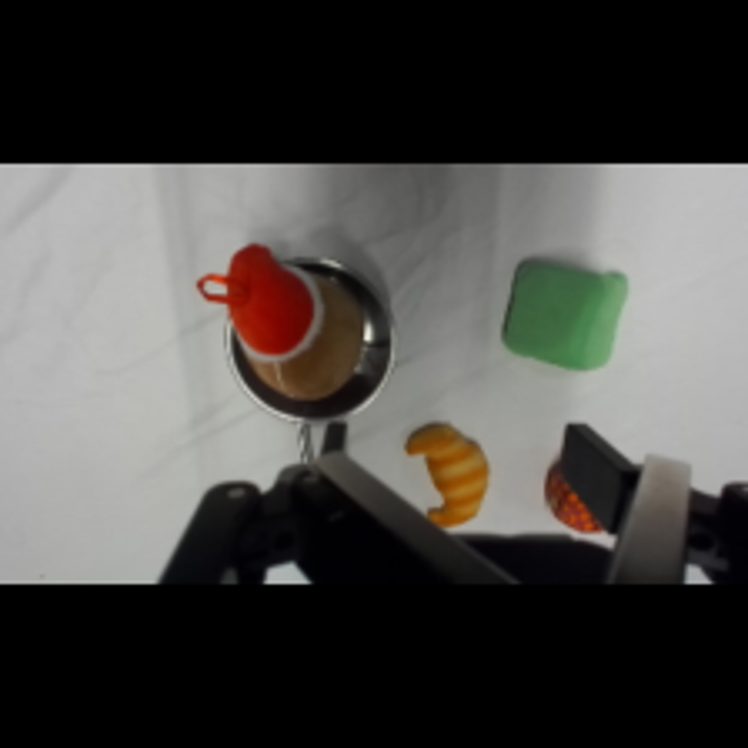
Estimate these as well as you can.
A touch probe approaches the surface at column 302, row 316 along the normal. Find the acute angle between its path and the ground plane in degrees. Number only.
57
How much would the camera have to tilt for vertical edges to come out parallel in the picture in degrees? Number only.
75
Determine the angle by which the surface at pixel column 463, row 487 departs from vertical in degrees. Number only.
86
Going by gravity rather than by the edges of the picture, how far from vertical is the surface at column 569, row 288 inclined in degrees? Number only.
58
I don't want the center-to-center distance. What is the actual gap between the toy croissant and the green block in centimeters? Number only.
8.9
